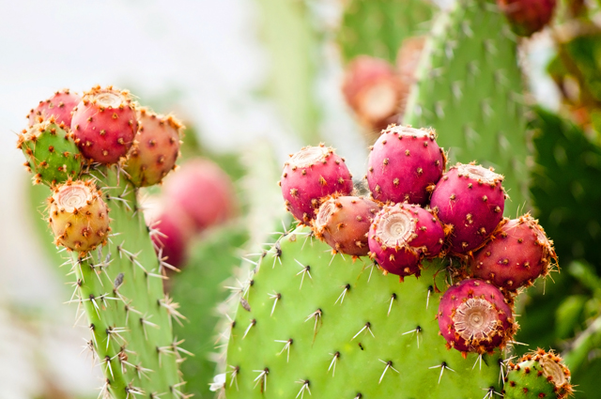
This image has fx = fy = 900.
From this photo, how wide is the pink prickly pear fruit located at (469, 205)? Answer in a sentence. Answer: The span of the pink prickly pear fruit located at (469, 205) from edge to edge is 50 mm.
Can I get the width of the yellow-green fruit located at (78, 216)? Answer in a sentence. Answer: The width across the yellow-green fruit located at (78, 216) works out to 41 mm.
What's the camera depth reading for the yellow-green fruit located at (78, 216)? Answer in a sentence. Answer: From where the picture was taken, the yellow-green fruit located at (78, 216) is about 620 mm away.
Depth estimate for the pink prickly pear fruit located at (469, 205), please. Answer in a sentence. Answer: The depth at the pink prickly pear fruit located at (469, 205) is 600 mm.
